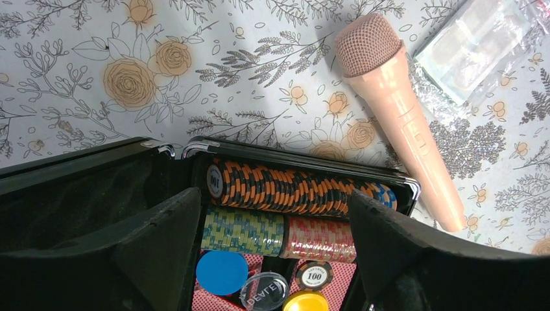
Does the spot at (301, 213) fall at a range of less than 5 in from the camera? Write 1 for yes and 0 for no.
Answer:
0
Distance of the spot at (478, 65) from the lens, in inches?
Answer:
~9.6 in.
From this vantage point, how far off is the spot at (39, 56), in inches?
Answer:
~8.2 in.
what's the gap in depth from the spot at (144, 145) to the spot at (230, 213)
Report lengths in inches.
Answer:
~2.1 in.
How far are the spot at (39, 56) and the spot at (299, 180) from each other, in inches?
Answer:
~8.7 in.
Is the spot at (105, 175) farther from the camera than the spot at (299, 180), or is it the other way around?
Answer:
The spot at (299, 180).
how far is the spot at (144, 145) from the spot at (105, 175) in real life
Report lengths in inches.
Answer:
~1.2 in.
